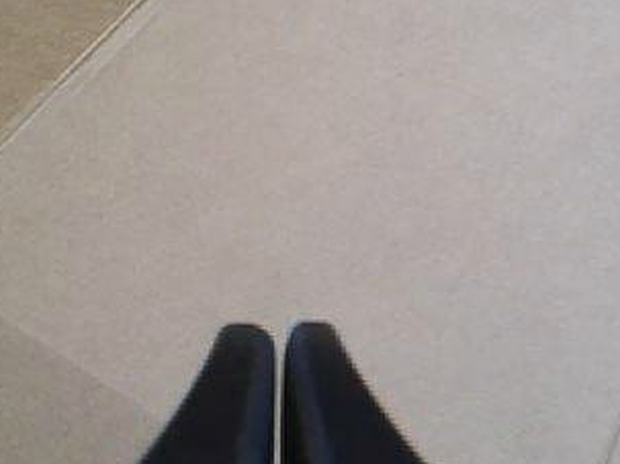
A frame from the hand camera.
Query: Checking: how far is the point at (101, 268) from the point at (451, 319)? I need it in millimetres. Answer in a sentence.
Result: The distance of the point at (101, 268) from the point at (451, 319) is about 97 millimeters.
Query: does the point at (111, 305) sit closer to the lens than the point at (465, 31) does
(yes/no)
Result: yes
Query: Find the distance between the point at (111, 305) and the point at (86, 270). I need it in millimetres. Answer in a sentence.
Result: The estimated distance from the point at (86, 270) to the point at (111, 305) is 13 millimeters.
